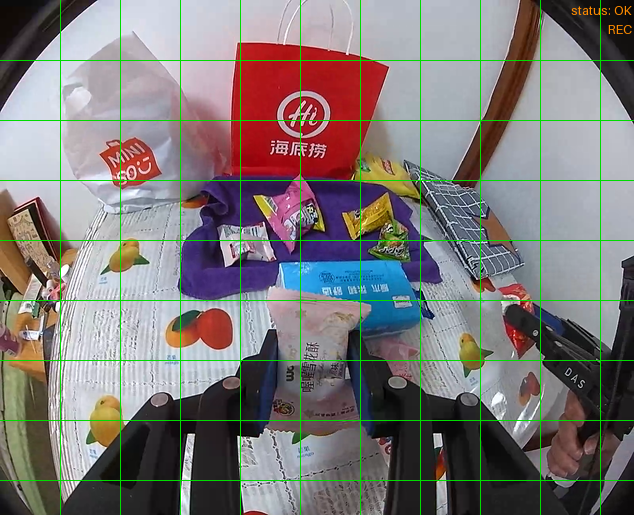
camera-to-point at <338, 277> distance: 26cm
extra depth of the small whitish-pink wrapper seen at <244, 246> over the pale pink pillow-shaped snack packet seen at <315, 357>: 20cm
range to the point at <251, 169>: 39cm
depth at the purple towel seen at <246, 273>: 28cm
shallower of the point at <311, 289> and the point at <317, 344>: The point at <317, 344>
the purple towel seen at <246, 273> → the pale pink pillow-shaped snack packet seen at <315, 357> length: 20cm
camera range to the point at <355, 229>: 39cm
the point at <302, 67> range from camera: 26cm
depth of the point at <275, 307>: 12cm
